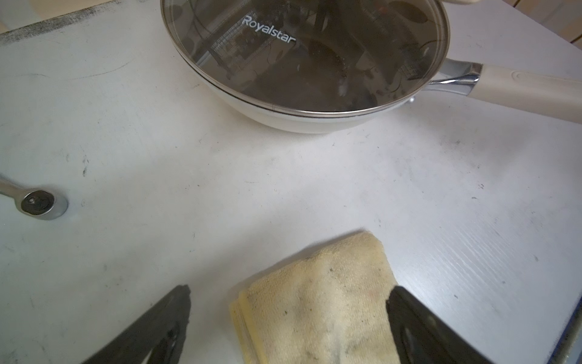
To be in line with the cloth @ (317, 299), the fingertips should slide 2.4 centimetres to the right.
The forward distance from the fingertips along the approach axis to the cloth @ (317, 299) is 5.1 centimetres.
